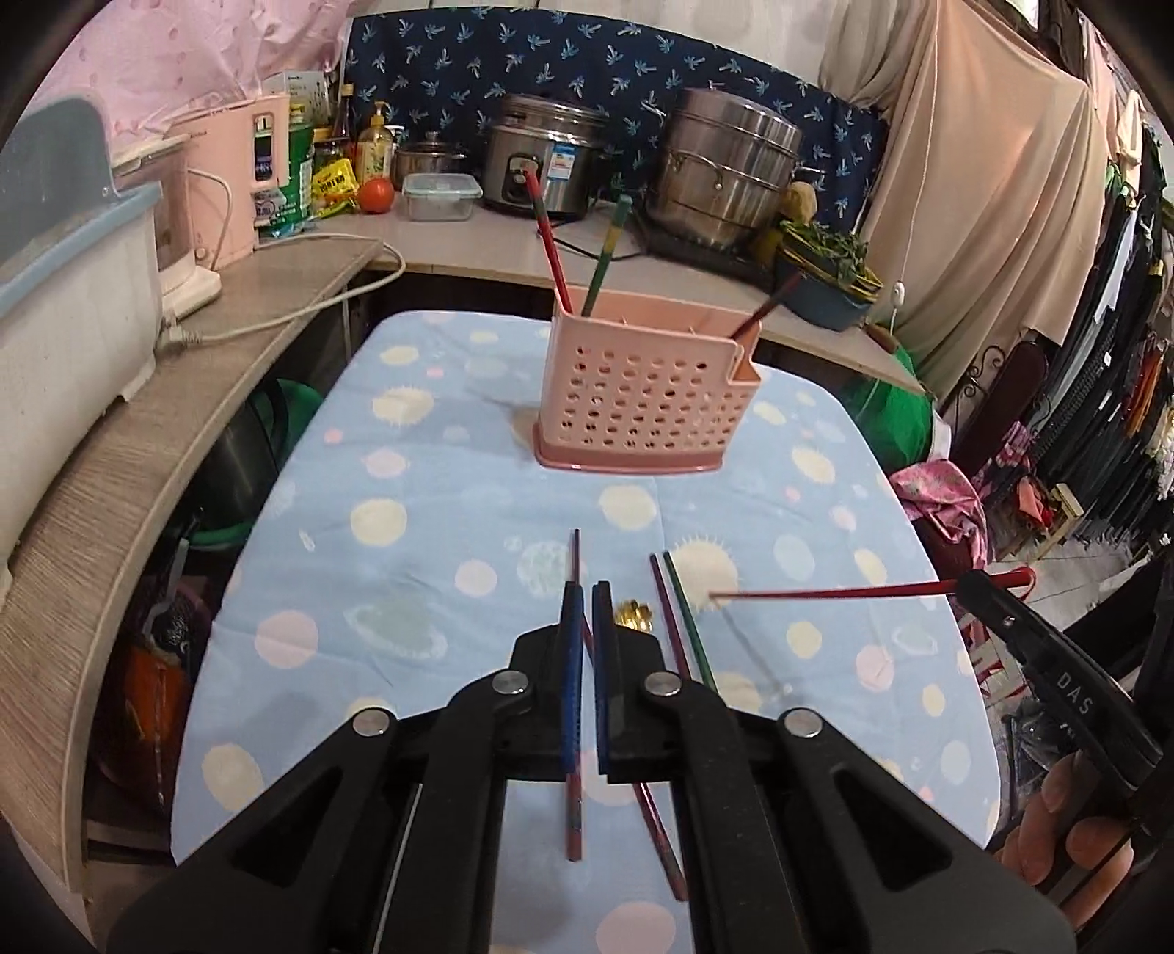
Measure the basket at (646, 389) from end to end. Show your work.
True size ≈ 15.8 cm
Opposite edges: (641, 473), (657, 296)
Apparent size = √((657 − 641)² + (473 − 296)²) = 178 px
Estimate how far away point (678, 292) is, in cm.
68.7
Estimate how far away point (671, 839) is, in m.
0.201
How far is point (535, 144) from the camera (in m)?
0.683
